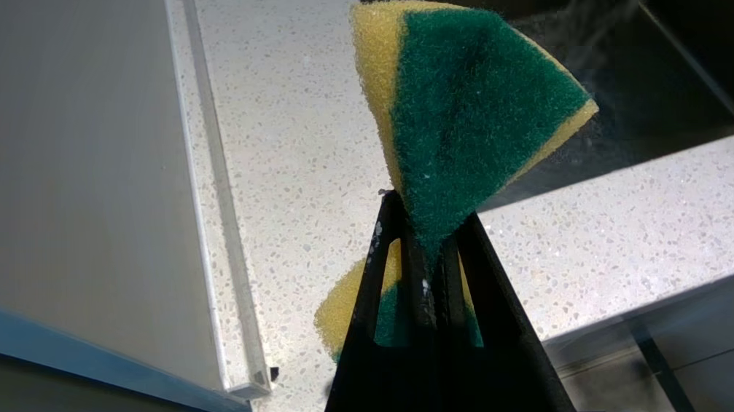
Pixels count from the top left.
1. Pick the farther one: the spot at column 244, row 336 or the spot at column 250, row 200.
spot at column 250, row 200
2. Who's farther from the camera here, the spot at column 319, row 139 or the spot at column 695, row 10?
spot at column 695, row 10
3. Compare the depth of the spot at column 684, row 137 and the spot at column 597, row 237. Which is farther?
spot at column 684, row 137
